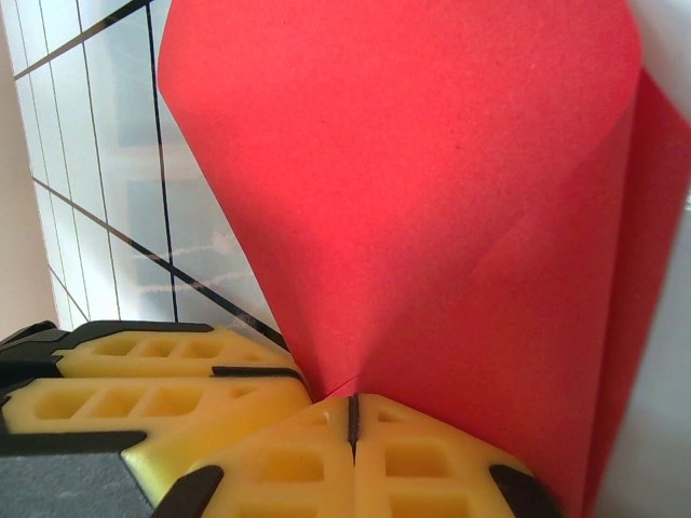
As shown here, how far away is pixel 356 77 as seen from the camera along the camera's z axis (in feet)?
0.26

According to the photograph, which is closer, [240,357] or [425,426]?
[425,426]

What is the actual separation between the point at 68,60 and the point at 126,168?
10.9cm

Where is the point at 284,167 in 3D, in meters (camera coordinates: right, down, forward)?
(-0.014, -0.023, 0.100)

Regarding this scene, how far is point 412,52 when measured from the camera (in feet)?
0.23

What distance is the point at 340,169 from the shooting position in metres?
0.09

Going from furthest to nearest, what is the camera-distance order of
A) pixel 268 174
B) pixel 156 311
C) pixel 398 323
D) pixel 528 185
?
pixel 156 311, pixel 268 174, pixel 398 323, pixel 528 185

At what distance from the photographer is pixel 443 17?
0.208 feet

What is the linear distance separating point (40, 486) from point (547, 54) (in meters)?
0.10

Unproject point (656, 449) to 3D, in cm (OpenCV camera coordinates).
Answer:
(4.0, 2.4, 5.4)

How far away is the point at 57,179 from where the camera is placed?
0.34m

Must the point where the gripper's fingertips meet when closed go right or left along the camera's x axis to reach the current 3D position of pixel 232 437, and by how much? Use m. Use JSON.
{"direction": "left", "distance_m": 0.025}

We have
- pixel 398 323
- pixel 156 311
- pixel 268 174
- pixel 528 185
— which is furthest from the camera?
pixel 156 311

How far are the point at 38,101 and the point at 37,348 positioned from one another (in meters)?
0.34

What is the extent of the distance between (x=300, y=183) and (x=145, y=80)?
0.352ft

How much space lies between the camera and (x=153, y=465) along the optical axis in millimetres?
75

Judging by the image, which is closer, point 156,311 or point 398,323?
point 398,323

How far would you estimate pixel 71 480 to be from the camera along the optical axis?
0.07 m

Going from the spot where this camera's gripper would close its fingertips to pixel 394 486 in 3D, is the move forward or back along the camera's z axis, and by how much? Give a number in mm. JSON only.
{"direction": "back", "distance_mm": 35}

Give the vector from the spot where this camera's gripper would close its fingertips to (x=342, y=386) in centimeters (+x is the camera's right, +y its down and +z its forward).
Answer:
(-0.3, -0.6, 0.7)

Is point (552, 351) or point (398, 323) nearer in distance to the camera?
point (552, 351)

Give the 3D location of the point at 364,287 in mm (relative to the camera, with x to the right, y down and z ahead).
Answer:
(4, 5, 87)

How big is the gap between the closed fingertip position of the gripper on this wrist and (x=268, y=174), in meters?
0.06

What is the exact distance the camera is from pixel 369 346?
90 millimetres

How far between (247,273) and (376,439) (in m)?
0.07

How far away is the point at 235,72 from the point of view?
0.11 meters

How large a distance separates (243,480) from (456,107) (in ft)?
0.21
